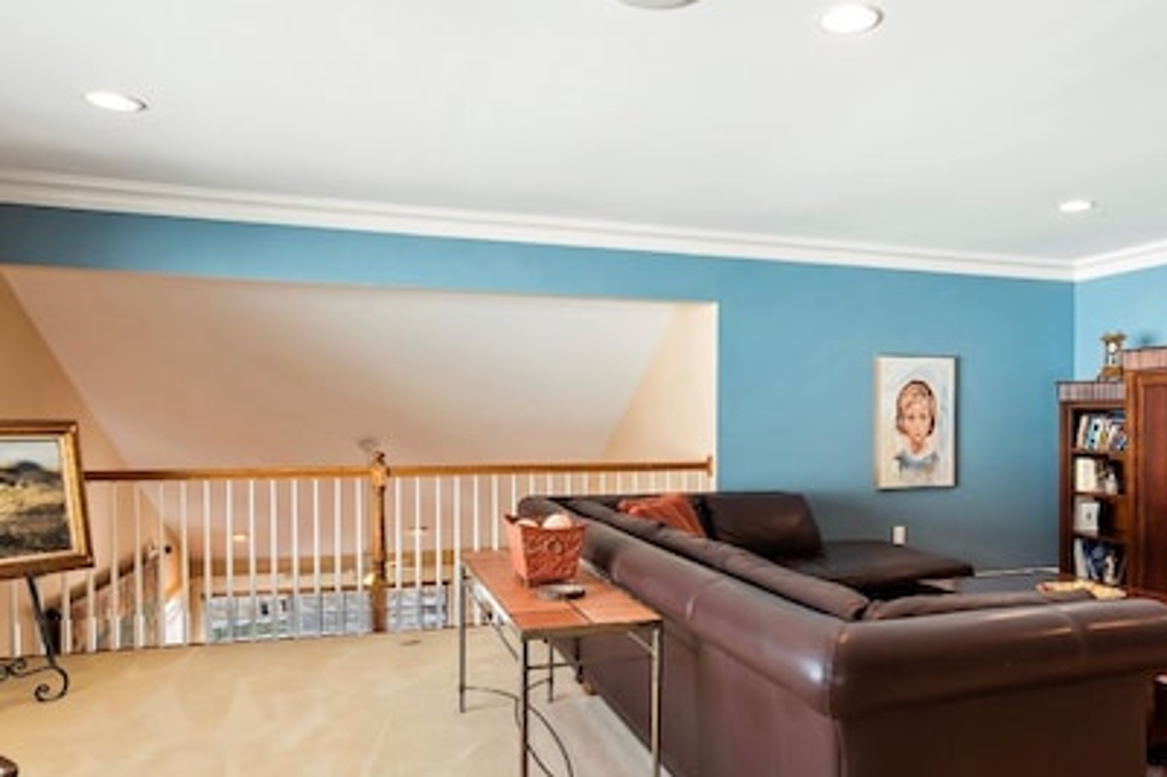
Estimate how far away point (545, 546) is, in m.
2.871
